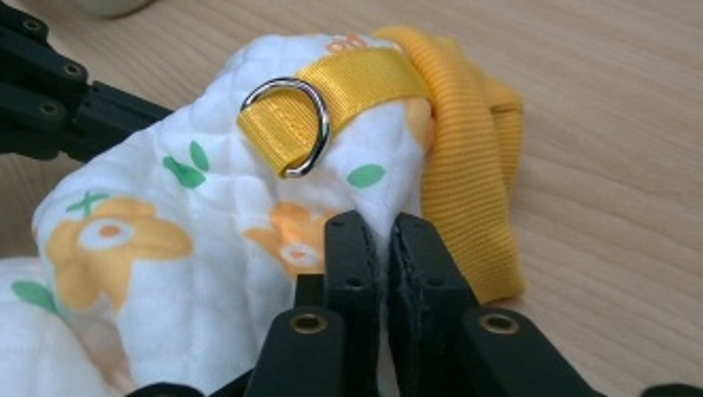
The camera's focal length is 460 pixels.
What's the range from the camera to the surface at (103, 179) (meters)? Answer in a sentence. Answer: The depth is 0.101 metres.
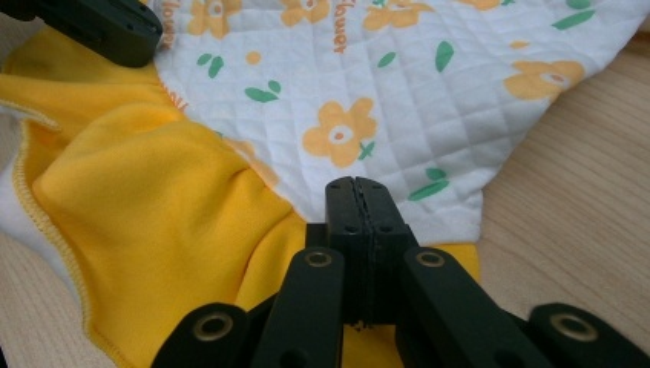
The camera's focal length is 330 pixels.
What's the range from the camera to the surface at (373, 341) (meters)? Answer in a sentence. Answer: The depth is 0.080 metres.
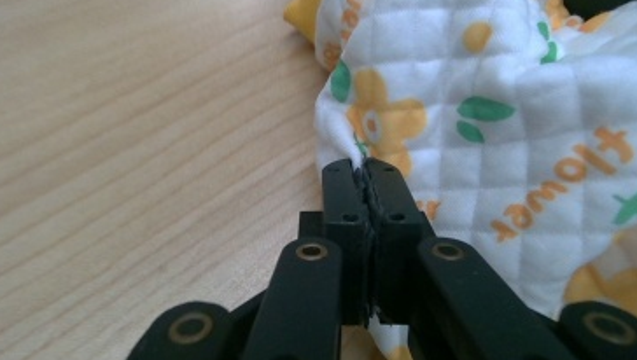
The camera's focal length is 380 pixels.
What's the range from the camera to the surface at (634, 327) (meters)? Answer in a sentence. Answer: The depth is 0.055 metres.
